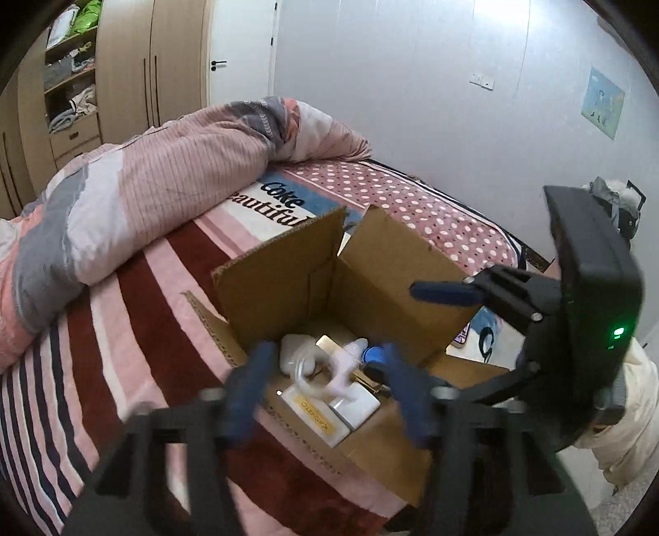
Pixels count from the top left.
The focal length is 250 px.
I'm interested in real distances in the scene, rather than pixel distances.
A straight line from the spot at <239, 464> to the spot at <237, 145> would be 636 mm long.
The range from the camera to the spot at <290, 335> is 310 mm.
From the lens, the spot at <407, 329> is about 249 mm away.
